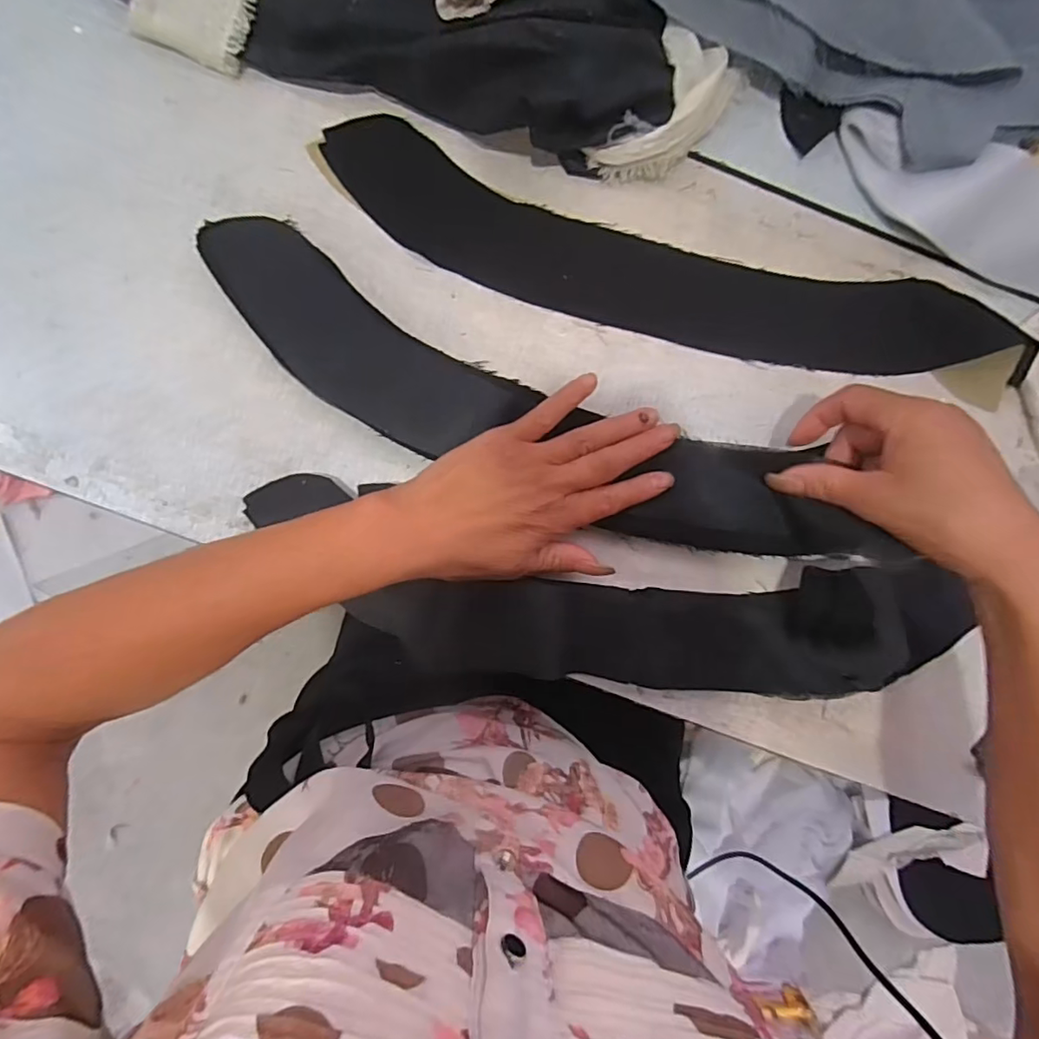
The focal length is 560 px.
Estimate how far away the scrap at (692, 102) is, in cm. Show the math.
Edge pixels: (696, 35), (601, 180)
Physical size ~ 10.7 cm
Size in pixels = sqrt((696 - 601)**2 + (180 - 35)**2) = 173 px
Depth = focal length * physical size / size in pixels = 560 * 10.7 / 173 = 34.6 cm
